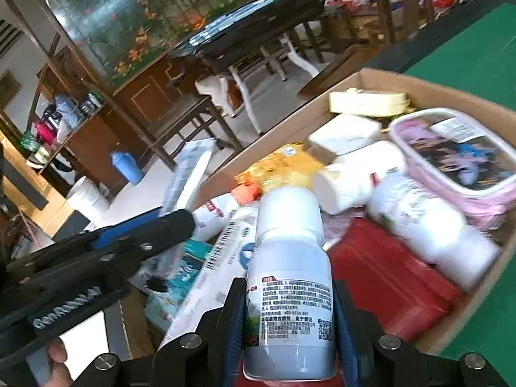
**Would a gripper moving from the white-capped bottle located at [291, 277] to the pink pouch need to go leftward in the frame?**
no

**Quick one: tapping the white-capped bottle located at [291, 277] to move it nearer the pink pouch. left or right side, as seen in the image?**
left

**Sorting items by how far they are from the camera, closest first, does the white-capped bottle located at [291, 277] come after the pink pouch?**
no

